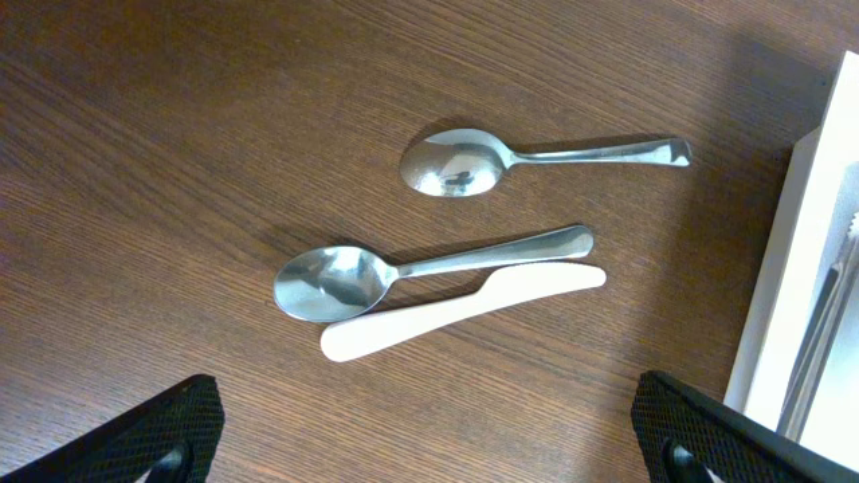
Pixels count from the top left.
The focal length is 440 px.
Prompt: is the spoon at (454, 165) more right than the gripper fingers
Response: yes

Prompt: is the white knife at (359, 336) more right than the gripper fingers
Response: no

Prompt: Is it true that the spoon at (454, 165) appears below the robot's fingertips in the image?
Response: no

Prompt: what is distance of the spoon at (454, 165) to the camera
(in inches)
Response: roughly 10.4 inches

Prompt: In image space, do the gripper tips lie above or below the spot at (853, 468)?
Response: above

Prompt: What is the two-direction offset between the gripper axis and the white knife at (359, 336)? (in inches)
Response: left: 1.6 inches, then down: 3.4 inches

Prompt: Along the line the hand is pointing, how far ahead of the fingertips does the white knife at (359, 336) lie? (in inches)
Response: roughly 5.2 inches

